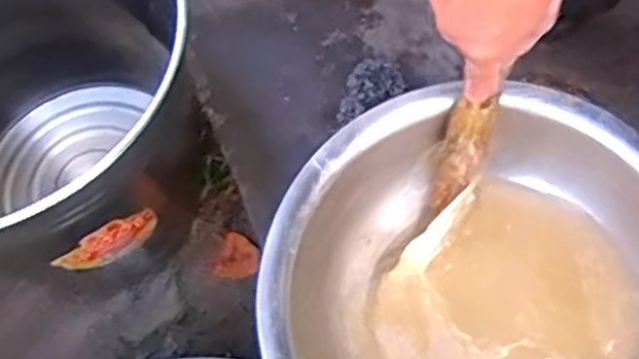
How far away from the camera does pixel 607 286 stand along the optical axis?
561mm

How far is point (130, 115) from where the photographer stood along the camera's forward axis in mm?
832

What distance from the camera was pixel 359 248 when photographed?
0.602 m

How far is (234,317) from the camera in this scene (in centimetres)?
76.5

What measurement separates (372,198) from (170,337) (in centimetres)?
29.4

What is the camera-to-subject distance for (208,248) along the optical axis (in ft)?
2.602

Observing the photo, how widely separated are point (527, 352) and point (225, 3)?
1.446 ft

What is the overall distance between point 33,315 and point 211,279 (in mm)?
197

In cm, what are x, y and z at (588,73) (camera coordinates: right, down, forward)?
(36.6, -14.3, 95.3)

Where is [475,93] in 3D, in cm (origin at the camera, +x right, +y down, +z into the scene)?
(11.0, -6.0, 50.0)

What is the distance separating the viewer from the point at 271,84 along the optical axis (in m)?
0.698

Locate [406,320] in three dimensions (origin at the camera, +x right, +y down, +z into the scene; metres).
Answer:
(0.070, 0.111, 0.570)

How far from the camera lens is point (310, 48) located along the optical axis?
2.329 ft

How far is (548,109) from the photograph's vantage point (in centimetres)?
54.4

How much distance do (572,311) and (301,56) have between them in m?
0.344

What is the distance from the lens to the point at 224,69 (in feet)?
2.324

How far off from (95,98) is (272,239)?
39.6cm
